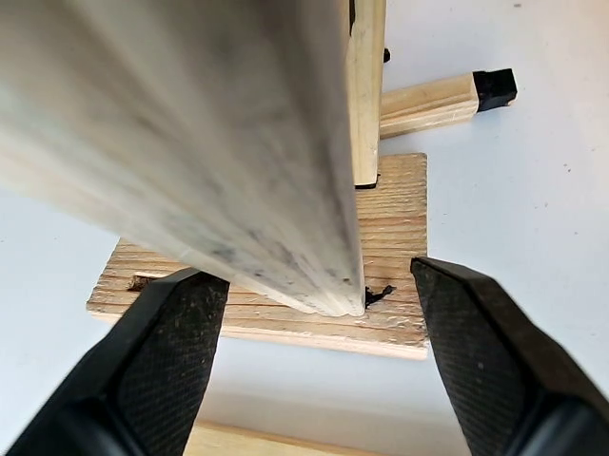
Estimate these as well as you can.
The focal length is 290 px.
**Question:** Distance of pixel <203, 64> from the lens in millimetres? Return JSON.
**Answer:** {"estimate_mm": 40}

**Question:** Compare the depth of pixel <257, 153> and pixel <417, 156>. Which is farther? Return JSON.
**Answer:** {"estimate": "pixel <417, 156>"}

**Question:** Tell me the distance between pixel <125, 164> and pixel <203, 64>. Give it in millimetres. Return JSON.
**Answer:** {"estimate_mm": 21}

